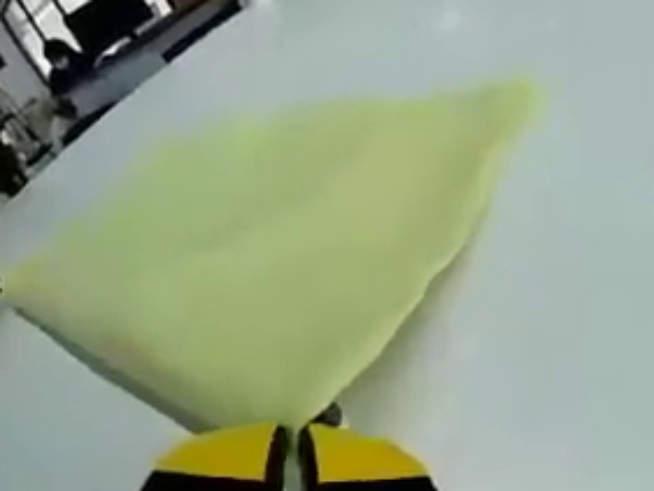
1. How far is point column 29, row 54 from me, looking through this camera, in inches?
195.3
2. Find out if point column 464, row 378 is farther than 3.3 in from the camera
Yes or no?
yes
3. depth of point column 240, row 201
Report lengths in inches.
11.2
4. Depth order question: does point column 471, row 159 come after point column 261, row 47 going away from the camera? Yes or no?
no
5. depth of point column 478, row 259
Report lengths in inches.
6.9
6. the depth at point column 91, row 157, in inches?
25.0
7. Measure the straight-line distance from point column 261, row 47 to point column 464, row 378. Report lengths in inches.
23.3
